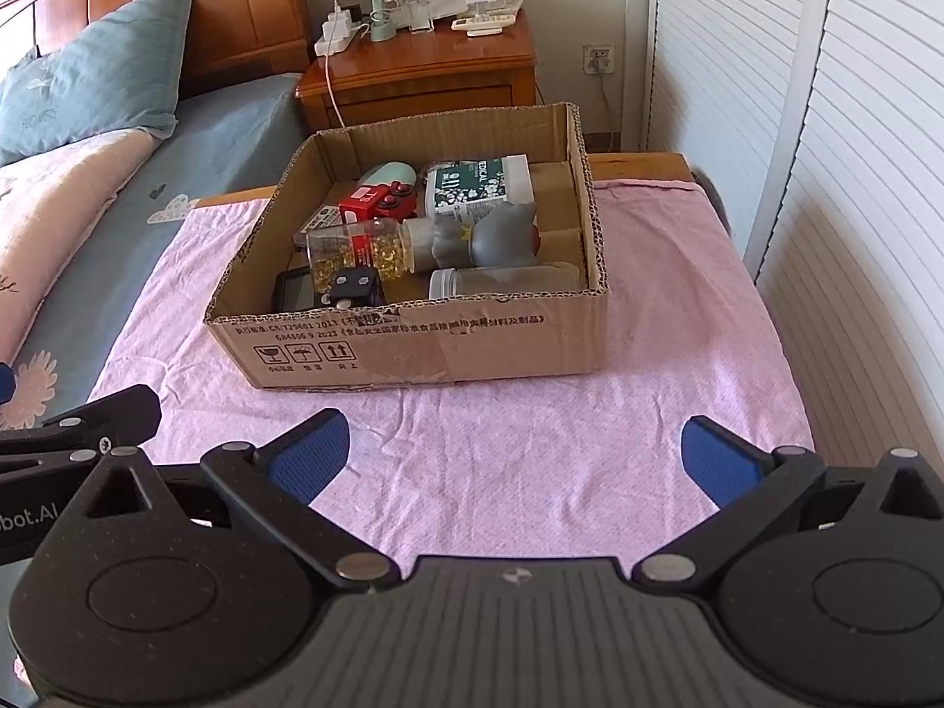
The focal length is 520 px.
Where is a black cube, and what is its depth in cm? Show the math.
Location: (358, 287)
Opposite edges: (330, 287), (382, 287)
Apparent span = 382 - 330 = 52 px
True span ~ 3.3 cm
Distance from the camera = focal length * true span / apparent span = 520 * 3.3 / 52 = 33.0 cm
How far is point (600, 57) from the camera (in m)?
1.284
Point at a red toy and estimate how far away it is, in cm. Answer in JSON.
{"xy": [375, 200], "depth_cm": 38.7}
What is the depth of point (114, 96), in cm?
75.9
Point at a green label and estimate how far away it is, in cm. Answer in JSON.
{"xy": [476, 186], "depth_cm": 38.6}
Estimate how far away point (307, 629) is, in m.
0.044
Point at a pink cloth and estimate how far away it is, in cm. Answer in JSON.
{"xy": [549, 446], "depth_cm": 29.9}
